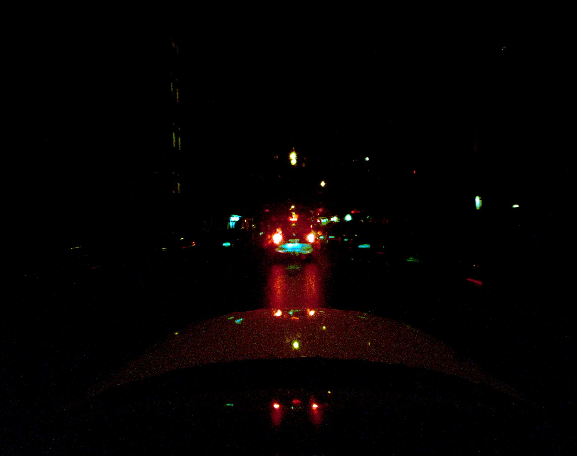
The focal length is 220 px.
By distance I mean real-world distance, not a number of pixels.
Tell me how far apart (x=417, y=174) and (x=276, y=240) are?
17.2 metres

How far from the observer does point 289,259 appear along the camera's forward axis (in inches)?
389

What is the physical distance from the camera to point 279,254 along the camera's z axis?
32.6 ft

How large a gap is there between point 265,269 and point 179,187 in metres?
12.2

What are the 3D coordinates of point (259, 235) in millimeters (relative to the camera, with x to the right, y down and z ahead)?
(-4512, 1217, 29196)

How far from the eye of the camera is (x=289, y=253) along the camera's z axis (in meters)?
9.86

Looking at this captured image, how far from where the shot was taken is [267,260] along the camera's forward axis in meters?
9.92

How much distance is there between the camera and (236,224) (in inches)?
1183

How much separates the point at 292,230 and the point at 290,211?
0.85 meters

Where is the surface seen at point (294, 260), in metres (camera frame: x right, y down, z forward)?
(0.09, 1.52, 9.77)

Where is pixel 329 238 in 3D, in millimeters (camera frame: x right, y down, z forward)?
(2405, 722, 13936)

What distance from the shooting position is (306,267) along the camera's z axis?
8.09m

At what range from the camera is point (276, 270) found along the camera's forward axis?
760 cm

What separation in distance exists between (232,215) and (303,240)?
1678 cm

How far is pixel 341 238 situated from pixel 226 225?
17502 mm

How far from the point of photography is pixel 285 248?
9.93 meters

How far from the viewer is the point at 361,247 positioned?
7.75 metres
